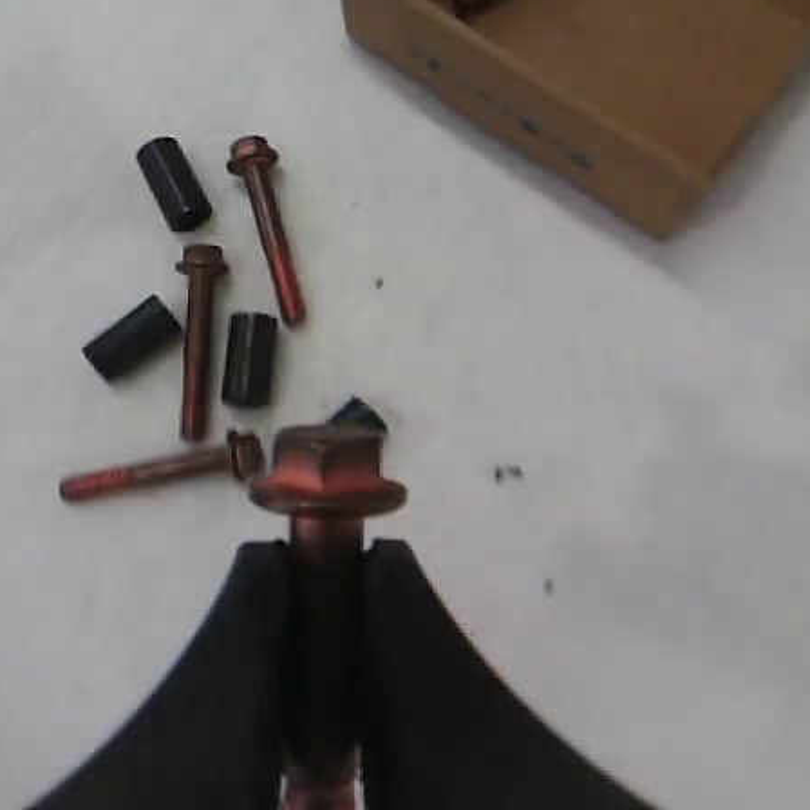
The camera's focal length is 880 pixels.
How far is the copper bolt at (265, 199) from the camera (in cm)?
32.4
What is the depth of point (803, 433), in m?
0.30
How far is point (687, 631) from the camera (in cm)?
29.5
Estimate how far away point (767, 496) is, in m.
0.30
